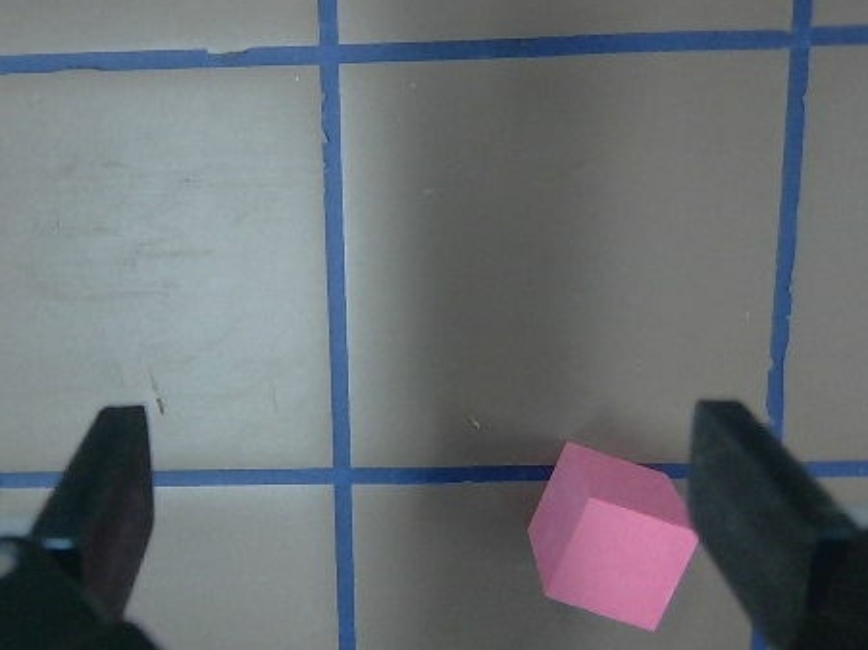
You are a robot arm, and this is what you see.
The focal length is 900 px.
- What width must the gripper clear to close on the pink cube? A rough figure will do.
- Best guess: 3 inches.
